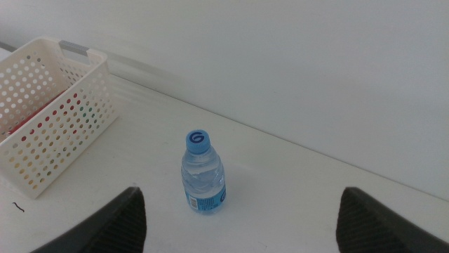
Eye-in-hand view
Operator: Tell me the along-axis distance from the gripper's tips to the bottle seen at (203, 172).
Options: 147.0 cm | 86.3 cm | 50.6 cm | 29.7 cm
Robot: 29.7 cm
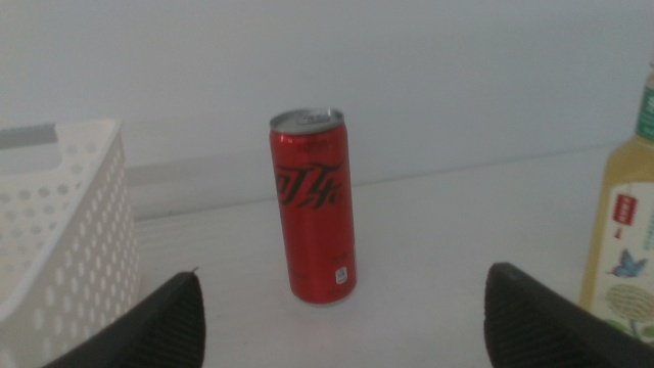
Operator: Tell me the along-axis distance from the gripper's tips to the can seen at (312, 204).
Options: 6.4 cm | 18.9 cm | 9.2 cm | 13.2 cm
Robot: 18.9 cm
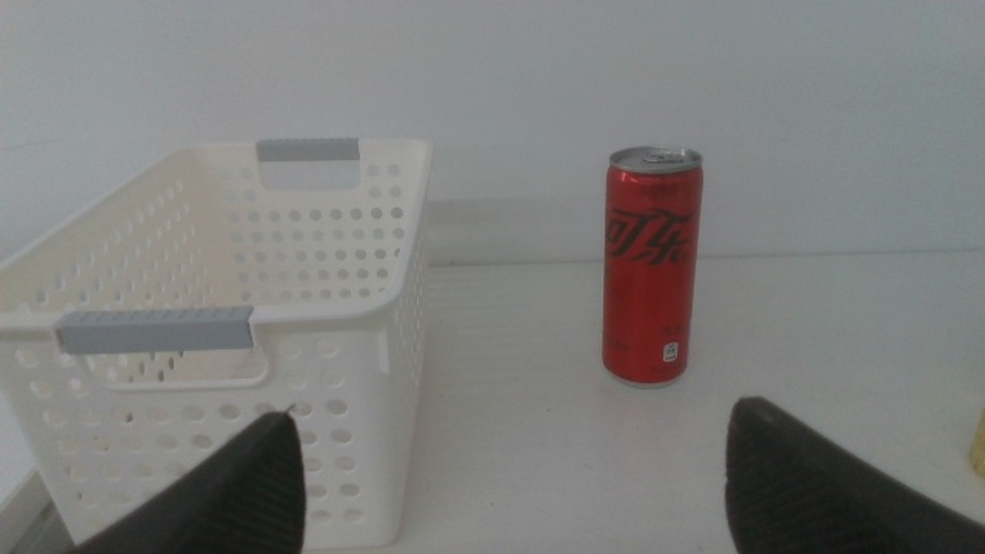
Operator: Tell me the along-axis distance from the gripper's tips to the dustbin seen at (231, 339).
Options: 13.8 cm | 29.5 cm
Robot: 13.8 cm
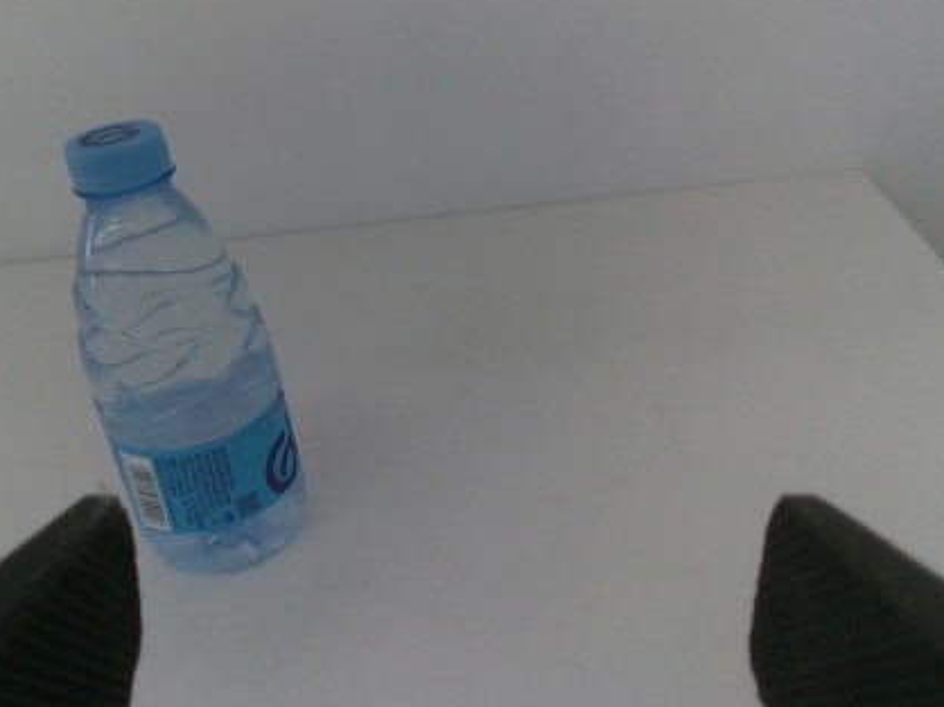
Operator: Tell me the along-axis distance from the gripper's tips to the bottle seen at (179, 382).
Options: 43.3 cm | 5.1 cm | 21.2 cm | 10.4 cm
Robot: 21.2 cm
